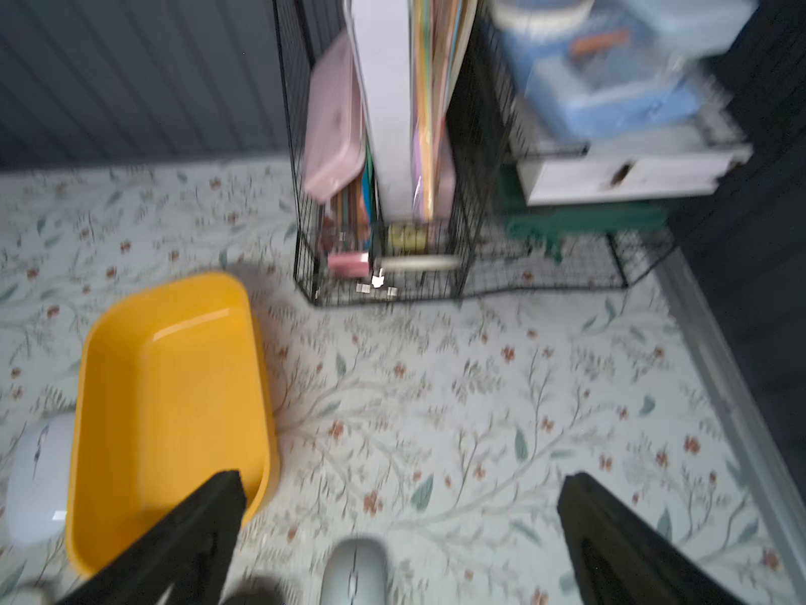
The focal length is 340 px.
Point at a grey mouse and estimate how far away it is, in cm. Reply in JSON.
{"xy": [353, 581], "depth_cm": 30.6}
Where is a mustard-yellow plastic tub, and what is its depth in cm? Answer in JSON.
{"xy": [175, 421], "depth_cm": 36.8}
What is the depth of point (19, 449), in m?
0.37
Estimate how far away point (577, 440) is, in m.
0.36
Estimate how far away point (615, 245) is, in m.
0.45
